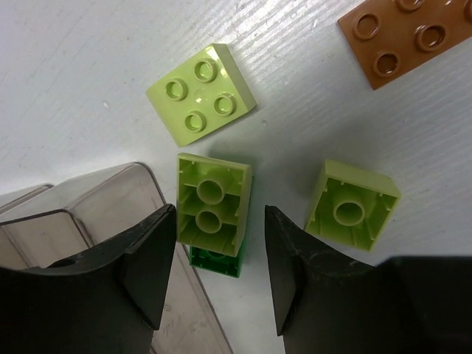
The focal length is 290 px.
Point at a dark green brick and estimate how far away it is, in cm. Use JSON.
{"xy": [215, 259], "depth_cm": 17.6}
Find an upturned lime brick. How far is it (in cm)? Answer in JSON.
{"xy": [212, 203], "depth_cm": 13.2}
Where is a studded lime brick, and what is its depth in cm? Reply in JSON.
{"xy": [200, 99], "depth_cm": 12.8}
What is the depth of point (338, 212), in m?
0.132
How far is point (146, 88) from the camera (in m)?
0.152
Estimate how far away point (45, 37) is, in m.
0.156
